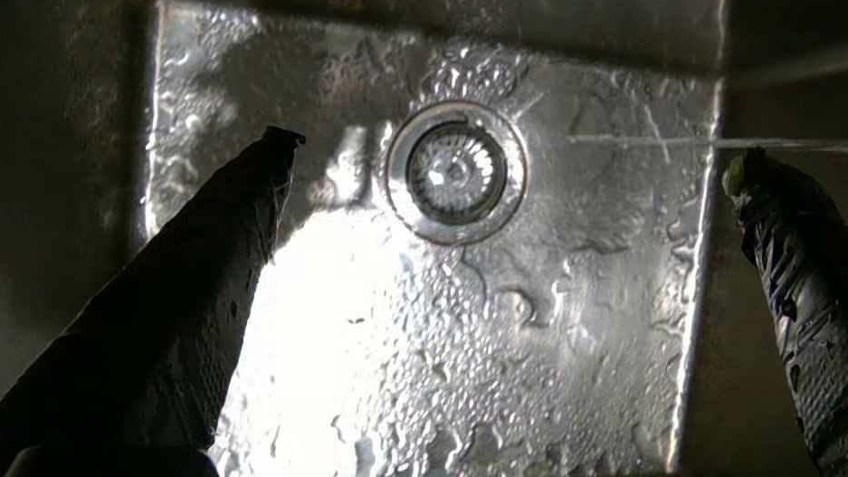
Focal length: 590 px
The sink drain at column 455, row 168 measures 0.112m across.
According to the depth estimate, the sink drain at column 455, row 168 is 0.472m from the camera.
